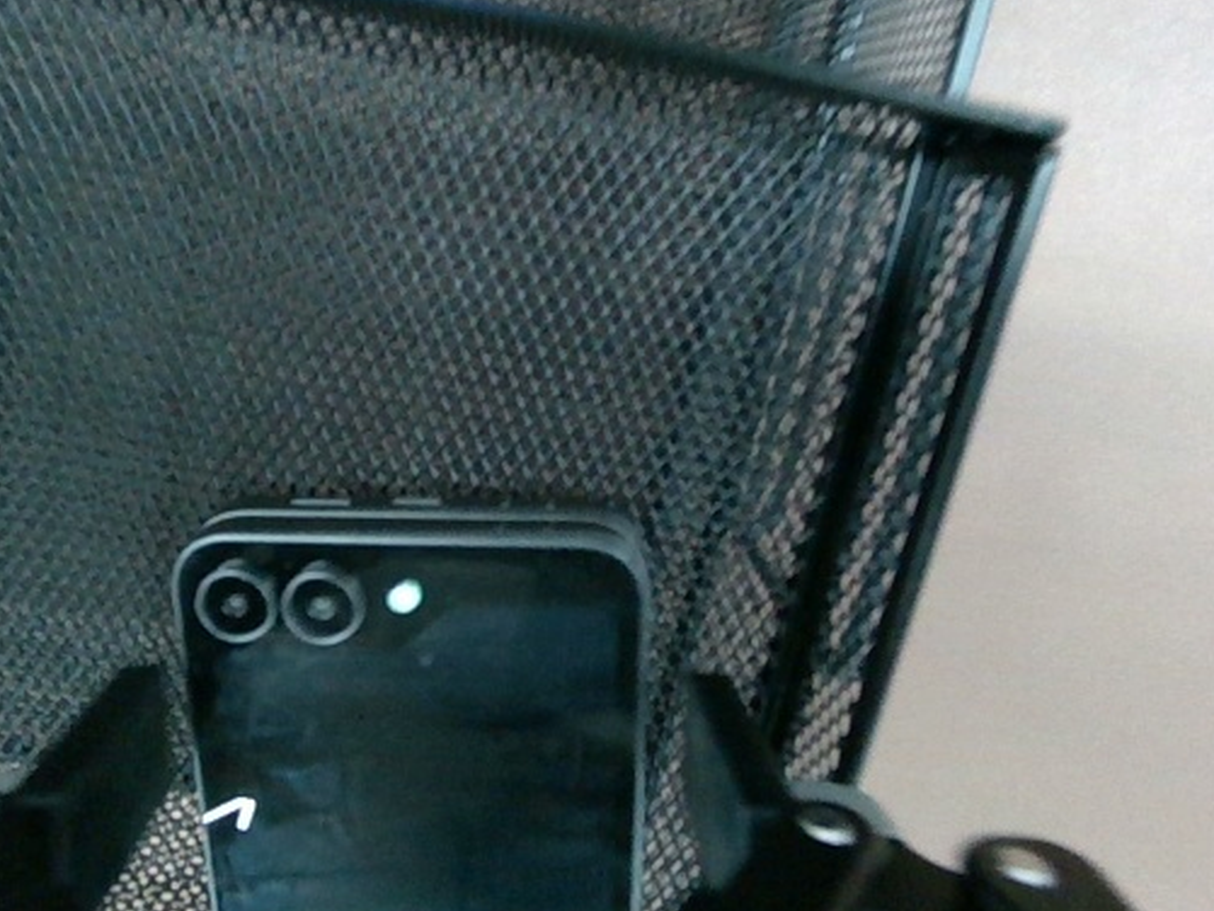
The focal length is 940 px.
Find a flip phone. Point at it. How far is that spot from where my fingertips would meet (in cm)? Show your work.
Where the fingertips would meet: at (433, 701), depth ≈ 16.4 cm
Flip phone: at (417, 732), depth ≈ 14.7 cm
Ahead = object depth - fingertip depth = 14.7 - 16.4 = -1.7 cm
Right of the fingertips ≈ -0.1 cm
Down from the fingertips ≈ -0.1 cm
Distance = √(ahead² + right² + down²) = √((-1.7)² + (-0.1)² + (-0.1)²) = 1.7 cm
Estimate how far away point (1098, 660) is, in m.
0.301
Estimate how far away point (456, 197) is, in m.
0.263
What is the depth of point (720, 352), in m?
0.272
